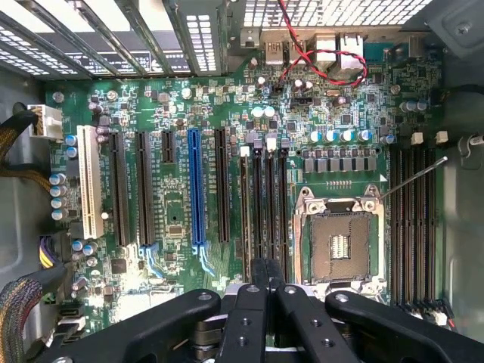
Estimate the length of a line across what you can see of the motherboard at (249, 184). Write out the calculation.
True span ≈ 29.6 cm
Opposite edges: (52, 203), (420, 169)
Apparent span = √((420 − 52)² + (203 − 169)²) = 370 px
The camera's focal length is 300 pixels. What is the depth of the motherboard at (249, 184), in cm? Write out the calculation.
Depth = focal length × true span / apparent span = 300 × 29.6 / 370 = 24.0 cm
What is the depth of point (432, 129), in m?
0.247
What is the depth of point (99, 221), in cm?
23.3
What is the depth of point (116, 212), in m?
0.231
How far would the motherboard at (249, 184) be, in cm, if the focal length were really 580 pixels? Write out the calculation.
Depth = focal length × true span / apparent span = 580 × 29.6 / 370 = 46.4 cm
